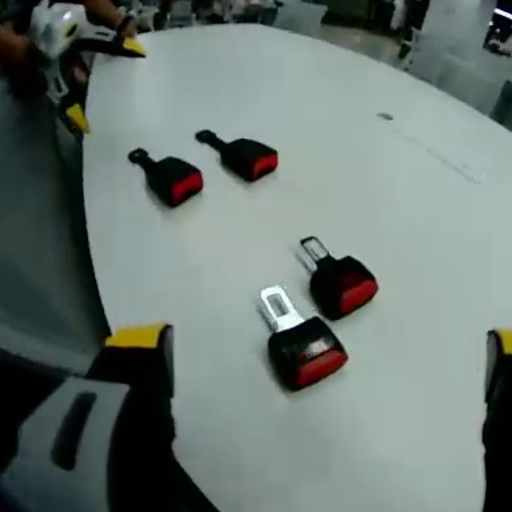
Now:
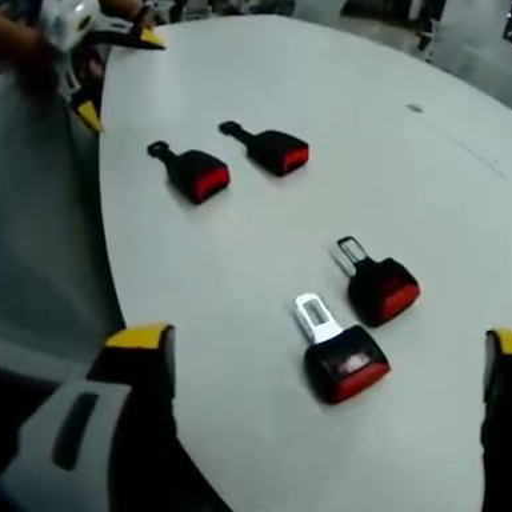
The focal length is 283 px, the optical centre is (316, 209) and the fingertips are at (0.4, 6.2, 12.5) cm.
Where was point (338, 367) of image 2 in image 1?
[297, 355]
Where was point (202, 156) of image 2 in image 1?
[178, 163]
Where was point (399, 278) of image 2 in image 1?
[357, 274]
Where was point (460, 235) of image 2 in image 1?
[423, 237]
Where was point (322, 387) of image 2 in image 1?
[283, 374]
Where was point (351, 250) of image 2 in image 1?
[313, 248]
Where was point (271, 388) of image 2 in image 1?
[237, 374]
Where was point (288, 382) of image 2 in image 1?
[253, 368]
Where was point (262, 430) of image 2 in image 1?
[228, 415]
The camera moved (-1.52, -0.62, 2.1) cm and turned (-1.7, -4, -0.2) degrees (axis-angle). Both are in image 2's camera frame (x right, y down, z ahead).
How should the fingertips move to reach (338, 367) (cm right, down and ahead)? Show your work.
In image 1: (297, 355)
Lens distortion: too large to triangulate
Depth: about 16.4 cm
Right of the camera: about 1.4 cm
Down from the camera: about 10.3 cm
Offset = (right, down, depth) - fingertips = (1.4, 10.3, 16.4) - (0.4, 6.2, 12.5) = (1.0, 4.1, 3.9) cm
If I closed now, would that point be between the fingertips? no
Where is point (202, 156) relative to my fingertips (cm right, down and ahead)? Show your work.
In image 1: (178, 163)
Lens distortion: too large to triangulate
Depth: about 30.1 cm
Right of the camera: about -13.1 cm
Down from the camera: about -6.0 cm
Offset = (right, down, depth) - fingertips = (-13.1, -6.0, 30.1) - (0.4, 6.2, 12.5) = (-13.5, -12.2, 17.6) cm
If I closed now, would that point be between the fingertips? no
